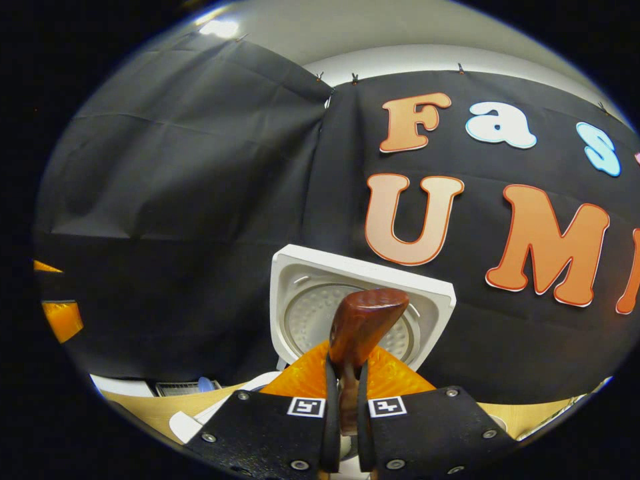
Prompt: Give me the range from the camera to the lid seen at (x=309, y=283). Tell me briefly.
Response: The camera sees the lid seen at (x=309, y=283) at a depth of 0.245 m.

Prompt: Give me the range from the camera to pixel (x=439, y=218). Tell me briefly.
Response: The camera sees pixel (x=439, y=218) at a depth of 0.518 m.

Prompt: Give me the range from the camera to pixel (x=174, y=239). Tell me briefly.
Response: The camera sees pixel (x=174, y=239) at a depth of 0.624 m.

Prompt: Give me the range from the camera to pixel (x=205, y=114). Tell me briefly.
Response: The camera sees pixel (x=205, y=114) at a depth of 0.580 m.

Prompt: Give me the range from the camera to pixel (x=334, y=119). Tell me briefly.
Response: The camera sees pixel (x=334, y=119) at a depth of 0.808 m.

Prompt: Give me the range from the camera to pixel (x=185, y=136). Tell me briefly.
Response: The camera sees pixel (x=185, y=136) at a depth of 0.552 m.

Prompt: How far is pixel (x=361, y=326) from me, looking through this camera? Tell me briefly.
Response: The z-distance from the camera to pixel (x=361, y=326) is 0.084 m.

